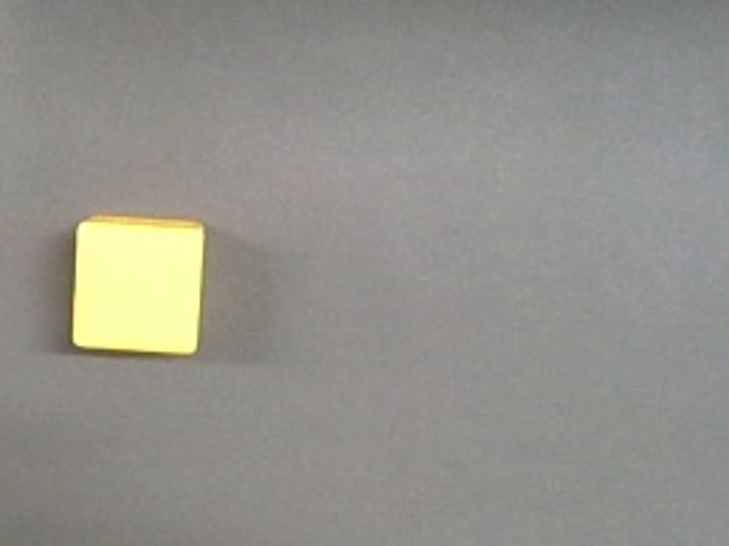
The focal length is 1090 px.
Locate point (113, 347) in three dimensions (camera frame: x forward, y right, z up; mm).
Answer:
(433, -101, -30)

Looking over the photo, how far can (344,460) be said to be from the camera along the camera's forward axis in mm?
501

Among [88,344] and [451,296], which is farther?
[451,296]

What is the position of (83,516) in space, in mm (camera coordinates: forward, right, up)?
(483, -129, -112)

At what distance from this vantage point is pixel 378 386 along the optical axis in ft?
1.642

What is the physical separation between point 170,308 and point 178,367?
0.055 m

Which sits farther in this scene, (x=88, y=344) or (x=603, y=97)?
(x=603, y=97)

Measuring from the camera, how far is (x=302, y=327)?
492 millimetres

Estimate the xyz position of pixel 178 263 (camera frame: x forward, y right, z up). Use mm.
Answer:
(437, -75, 4)

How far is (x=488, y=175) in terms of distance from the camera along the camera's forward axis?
1.642 feet

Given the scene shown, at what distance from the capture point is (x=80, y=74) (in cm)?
46.7

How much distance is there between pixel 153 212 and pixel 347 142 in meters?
0.090

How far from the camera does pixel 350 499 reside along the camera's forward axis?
50.3cm

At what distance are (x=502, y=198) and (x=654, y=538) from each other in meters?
0.175

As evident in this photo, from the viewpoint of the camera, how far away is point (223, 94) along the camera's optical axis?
0.478 meters

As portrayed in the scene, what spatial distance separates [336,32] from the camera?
0.484m

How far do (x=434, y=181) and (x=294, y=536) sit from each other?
0.566 feet

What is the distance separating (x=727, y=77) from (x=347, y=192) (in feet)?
0.558

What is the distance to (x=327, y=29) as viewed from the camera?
0.483m

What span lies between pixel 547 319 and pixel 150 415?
0.183 metres
